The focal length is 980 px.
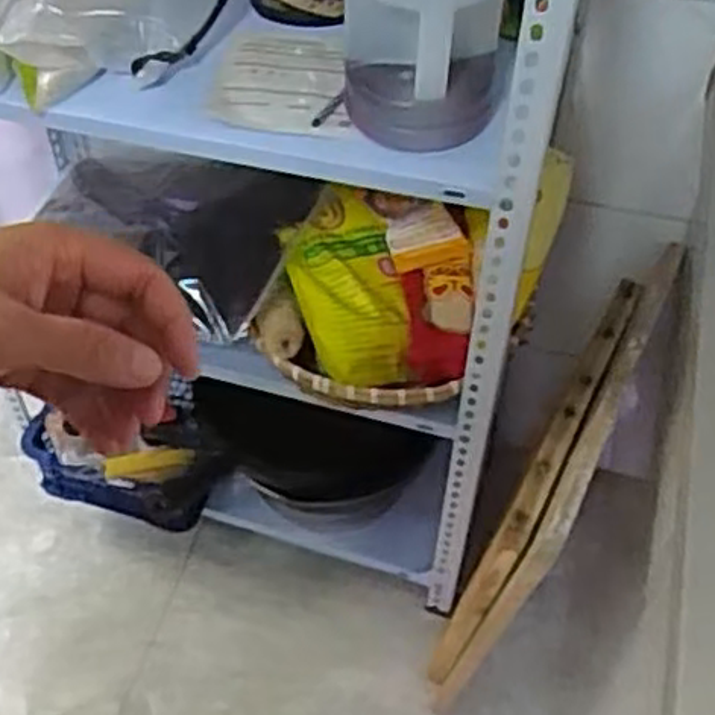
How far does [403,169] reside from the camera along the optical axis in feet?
2.895

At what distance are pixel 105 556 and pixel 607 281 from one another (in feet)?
2.806

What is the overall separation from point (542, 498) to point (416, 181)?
384 millimetres

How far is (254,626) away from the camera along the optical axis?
4.880ft

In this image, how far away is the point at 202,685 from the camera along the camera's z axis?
142.0 cm

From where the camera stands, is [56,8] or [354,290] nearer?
[56,8]

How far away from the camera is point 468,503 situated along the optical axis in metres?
1.334

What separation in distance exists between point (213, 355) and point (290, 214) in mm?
193

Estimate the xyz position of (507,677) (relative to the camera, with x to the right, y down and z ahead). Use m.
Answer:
(0.203, 0.439, 1.443)

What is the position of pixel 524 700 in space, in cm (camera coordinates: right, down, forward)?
(22.1, 46.0, 141.7)

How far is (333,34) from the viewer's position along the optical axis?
98.7 cm

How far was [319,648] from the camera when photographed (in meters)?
1.472

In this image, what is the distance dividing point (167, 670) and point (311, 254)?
67.8cm

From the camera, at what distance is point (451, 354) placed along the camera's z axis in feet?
3.661

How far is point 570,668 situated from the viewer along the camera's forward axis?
144.4cm

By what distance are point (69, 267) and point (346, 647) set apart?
1189 mm

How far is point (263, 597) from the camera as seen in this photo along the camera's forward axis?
4.983 ft

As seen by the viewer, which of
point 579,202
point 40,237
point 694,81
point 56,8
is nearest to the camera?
point 40,237

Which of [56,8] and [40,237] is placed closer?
[40,237]

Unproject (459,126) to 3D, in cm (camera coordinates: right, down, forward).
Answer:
(9.1, -20.9, 87.8)

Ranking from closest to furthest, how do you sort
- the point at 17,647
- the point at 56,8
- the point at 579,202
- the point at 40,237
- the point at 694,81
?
the point at 40,237
the point at 56,8
the point at 694,81
the point at 579,202
the point at 17,647

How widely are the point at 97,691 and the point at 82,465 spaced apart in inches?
12.86

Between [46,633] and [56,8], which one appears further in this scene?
[46,633]
